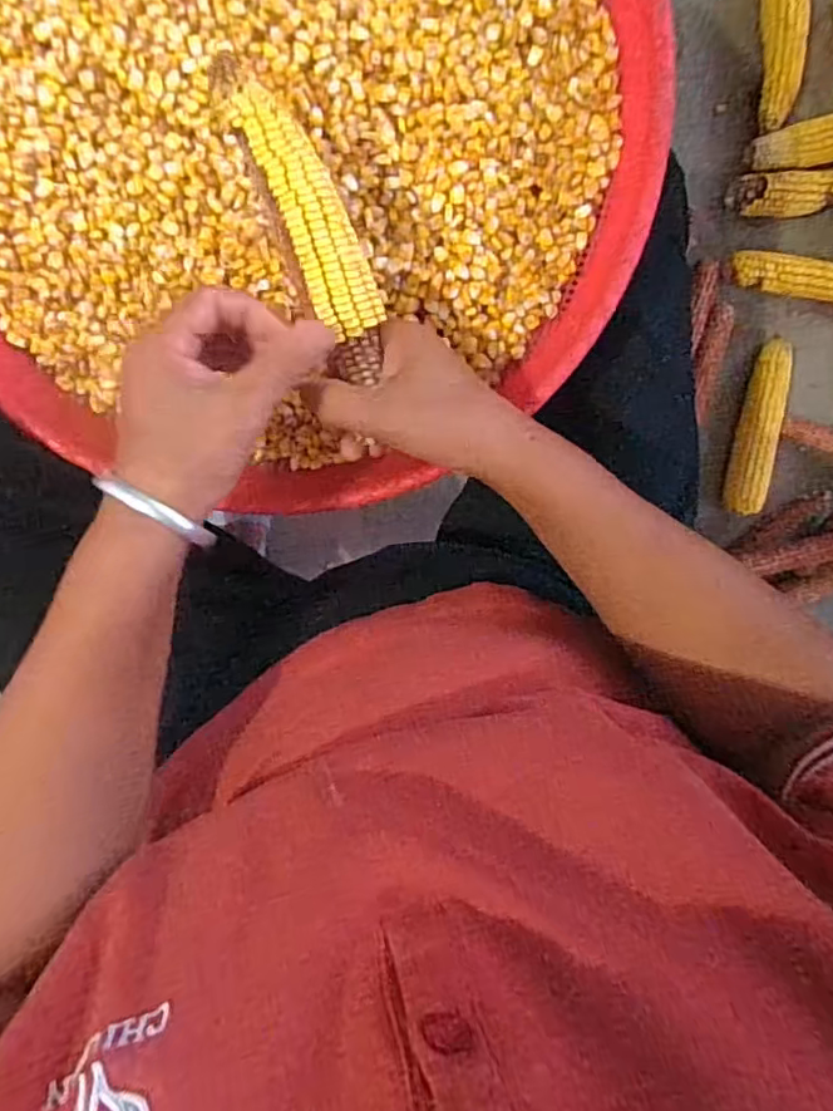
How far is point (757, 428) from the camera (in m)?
0.830
